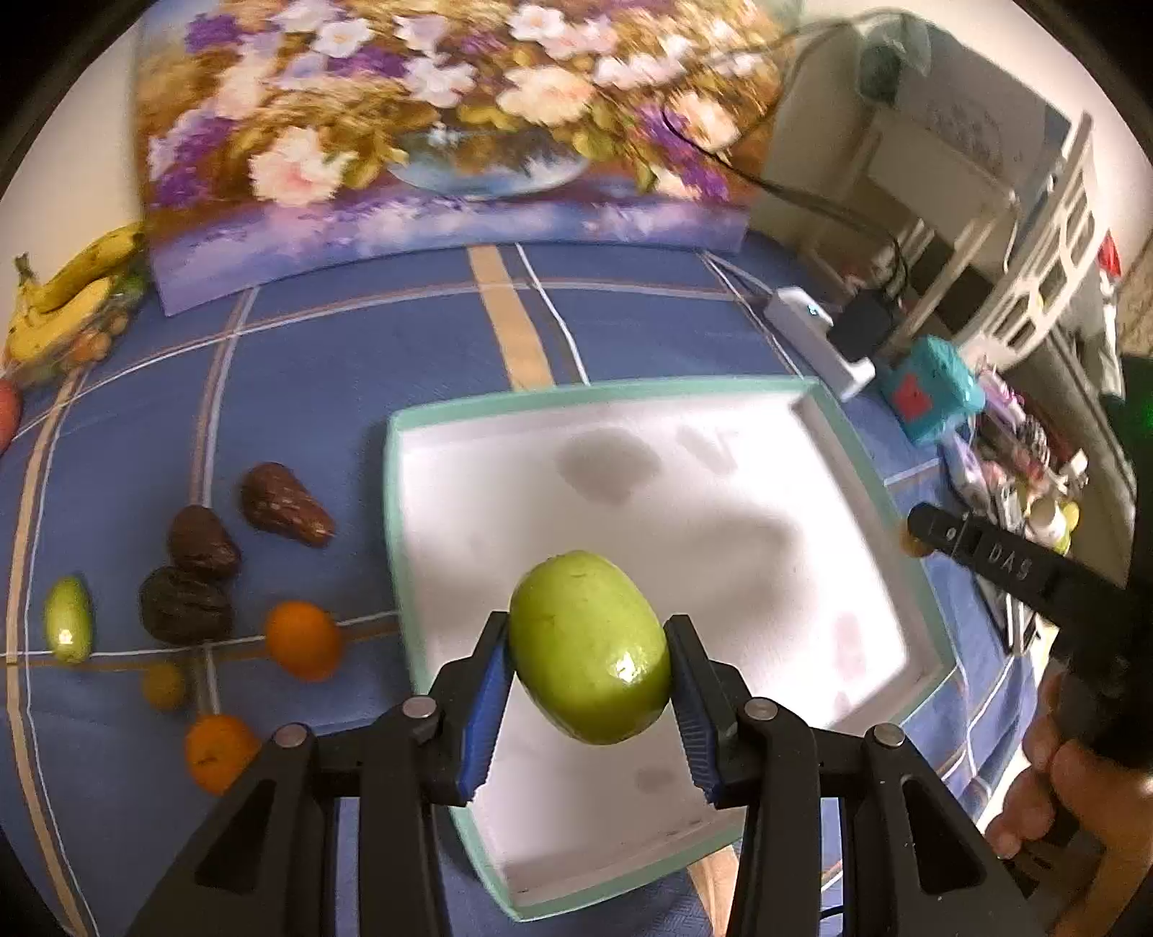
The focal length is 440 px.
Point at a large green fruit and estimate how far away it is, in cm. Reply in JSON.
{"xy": [586, 638], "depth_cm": 9.3}
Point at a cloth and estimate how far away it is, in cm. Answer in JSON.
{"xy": [294, 372], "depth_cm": 23.1}
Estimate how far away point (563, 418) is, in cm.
24.4
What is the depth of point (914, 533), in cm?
16.9
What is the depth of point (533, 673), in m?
0.096
